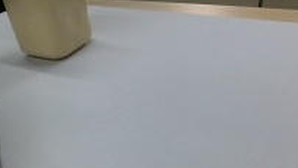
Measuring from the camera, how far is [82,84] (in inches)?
13.68

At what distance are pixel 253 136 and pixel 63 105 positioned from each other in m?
0.179

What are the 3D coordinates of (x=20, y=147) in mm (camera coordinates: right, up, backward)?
(-111, -54, -266)

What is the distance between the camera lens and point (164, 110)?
28.8 centimetres

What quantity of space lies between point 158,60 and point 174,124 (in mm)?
121

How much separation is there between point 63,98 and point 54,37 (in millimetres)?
98

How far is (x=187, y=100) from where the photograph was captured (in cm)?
29.7

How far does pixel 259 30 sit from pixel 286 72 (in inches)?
4.26

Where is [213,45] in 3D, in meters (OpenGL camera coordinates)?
(0.076, 0.045, -0.386)

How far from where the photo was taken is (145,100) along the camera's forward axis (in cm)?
30.5

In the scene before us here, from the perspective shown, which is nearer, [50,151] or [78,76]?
[50,151]

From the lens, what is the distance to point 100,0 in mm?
694

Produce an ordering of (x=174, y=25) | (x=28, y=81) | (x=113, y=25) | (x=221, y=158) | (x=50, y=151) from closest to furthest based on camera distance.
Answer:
(x=221, y=158) < (x=50, y=151) < (x=28, y=81) < (x=174, y=25) < (x=113, y=25)

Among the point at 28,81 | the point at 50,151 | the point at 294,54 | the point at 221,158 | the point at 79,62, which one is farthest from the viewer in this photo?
the point at 79,62

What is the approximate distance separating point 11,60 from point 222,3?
1.329 meters

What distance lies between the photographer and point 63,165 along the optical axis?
24.1 cm

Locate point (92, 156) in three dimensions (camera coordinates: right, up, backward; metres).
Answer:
(-0.045, -0.058, -0.246)

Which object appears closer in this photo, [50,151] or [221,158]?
[221,158]

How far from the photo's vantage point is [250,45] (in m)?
0.374

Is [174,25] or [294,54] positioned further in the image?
[174,25]

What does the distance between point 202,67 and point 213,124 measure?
9.6 cm

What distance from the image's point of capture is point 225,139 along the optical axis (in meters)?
0.247

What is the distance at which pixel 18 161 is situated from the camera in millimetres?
251
